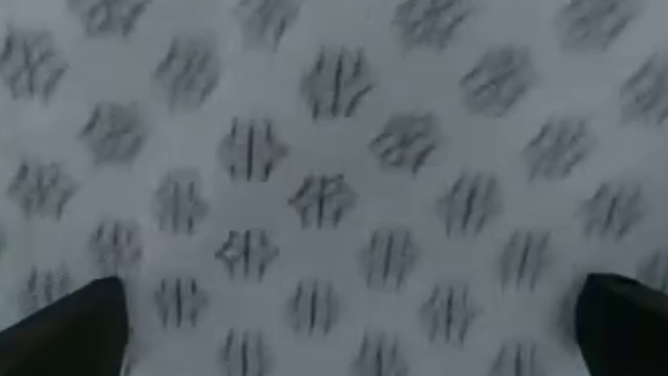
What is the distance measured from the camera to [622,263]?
10.8 cm

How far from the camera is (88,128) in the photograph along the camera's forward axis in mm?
97

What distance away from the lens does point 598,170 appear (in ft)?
0.343

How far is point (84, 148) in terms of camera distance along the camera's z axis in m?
0.098

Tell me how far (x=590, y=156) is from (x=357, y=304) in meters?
0.043

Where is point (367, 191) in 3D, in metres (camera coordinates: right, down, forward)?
(0.005, 0.000, 0.103)

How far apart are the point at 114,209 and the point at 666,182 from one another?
8.6 centimetres

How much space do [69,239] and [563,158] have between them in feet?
0.255

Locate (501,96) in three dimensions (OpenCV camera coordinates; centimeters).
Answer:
(2.5, -1.4, 10.1)

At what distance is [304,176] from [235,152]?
1.1 centimetres

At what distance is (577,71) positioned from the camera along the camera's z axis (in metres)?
0.101

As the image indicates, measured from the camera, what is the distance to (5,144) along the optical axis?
0.317ft

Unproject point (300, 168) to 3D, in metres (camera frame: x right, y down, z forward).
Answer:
(-0.005, -0.003, 0.101)

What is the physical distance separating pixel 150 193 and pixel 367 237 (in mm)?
35

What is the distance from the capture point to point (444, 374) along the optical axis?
0.110 meters

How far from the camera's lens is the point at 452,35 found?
9.8 centimetres

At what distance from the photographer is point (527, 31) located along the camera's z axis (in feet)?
0.325

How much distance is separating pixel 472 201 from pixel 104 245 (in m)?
0.058
